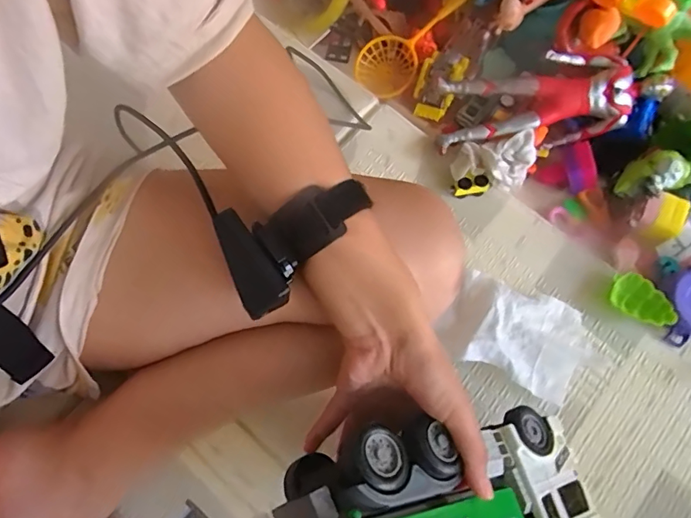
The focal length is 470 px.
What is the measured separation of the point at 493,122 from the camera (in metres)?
0.543

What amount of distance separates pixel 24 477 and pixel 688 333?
2.046 ft

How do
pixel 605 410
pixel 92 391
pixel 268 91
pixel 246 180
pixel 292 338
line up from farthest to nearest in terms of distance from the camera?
pixel 605 410 > pixel 92 391 > pixel 292 338 > pixel 246 180 > pixel 268 91

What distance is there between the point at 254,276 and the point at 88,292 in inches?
5.96

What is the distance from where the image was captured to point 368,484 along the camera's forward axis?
26.3 centimetres

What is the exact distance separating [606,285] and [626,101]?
0.658 feet

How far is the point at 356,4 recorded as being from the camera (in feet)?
1.943

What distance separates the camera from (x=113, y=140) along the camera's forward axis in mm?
440

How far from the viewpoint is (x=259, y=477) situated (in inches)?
16.97

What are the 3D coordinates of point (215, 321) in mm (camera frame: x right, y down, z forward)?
(-102, 49, 360)

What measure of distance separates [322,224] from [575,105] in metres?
0.376

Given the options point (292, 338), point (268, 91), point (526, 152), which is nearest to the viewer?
point (268, 91)

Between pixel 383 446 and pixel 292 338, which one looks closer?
pixel 383 446

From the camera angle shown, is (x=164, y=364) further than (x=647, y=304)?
No

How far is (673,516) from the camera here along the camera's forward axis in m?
0.437

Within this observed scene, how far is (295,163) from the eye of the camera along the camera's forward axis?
281 mm

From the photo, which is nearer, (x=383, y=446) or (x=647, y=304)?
(x=383, y=446)

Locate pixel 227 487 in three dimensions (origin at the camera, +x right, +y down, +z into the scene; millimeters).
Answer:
(-110, 211, 426)

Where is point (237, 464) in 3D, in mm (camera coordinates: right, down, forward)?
(-102, 193, 433)

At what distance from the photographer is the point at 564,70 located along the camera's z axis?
0.537 meters

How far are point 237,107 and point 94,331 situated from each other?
21.6 cm

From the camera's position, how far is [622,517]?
0.433 meters

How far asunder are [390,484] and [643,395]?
1.102 ft
